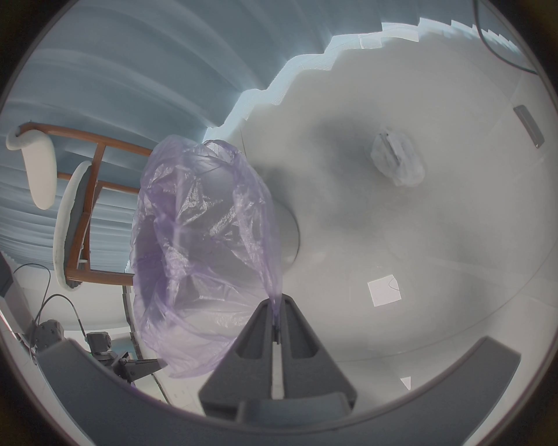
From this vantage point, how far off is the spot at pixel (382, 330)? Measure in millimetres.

The spot at pixel (382, 330) has a depth from the camera of 191 mm.

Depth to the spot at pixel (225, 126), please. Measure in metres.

Measured from the camera, the spot at pixel (225, 126) is 0.519 m away.

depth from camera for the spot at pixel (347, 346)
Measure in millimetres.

The range from the camera to the spot at pixel (347, 346) is 217 mm.

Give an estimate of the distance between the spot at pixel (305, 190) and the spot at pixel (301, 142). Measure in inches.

The spot at pixel (305, 190) and the spot at pixel (301, 142) sit about 4.8 in from each other.

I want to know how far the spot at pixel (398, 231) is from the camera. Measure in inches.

The spot at pixel (398, 231) lies at roughly 8.1 in from the camera.

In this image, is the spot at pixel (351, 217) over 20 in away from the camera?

No

